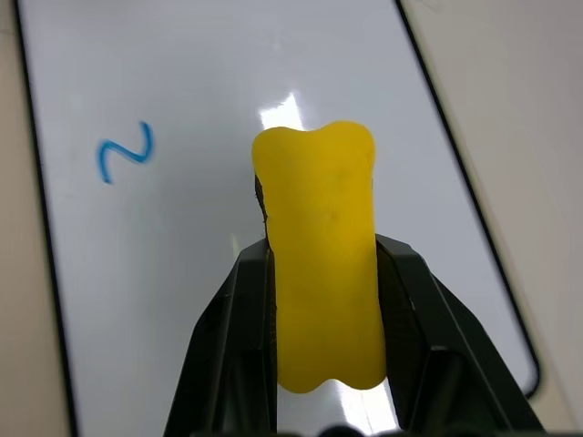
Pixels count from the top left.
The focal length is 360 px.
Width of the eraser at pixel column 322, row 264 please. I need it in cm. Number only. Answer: 2.4
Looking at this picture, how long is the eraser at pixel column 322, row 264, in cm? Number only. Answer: 6.1
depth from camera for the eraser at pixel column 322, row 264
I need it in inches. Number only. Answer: 3.3
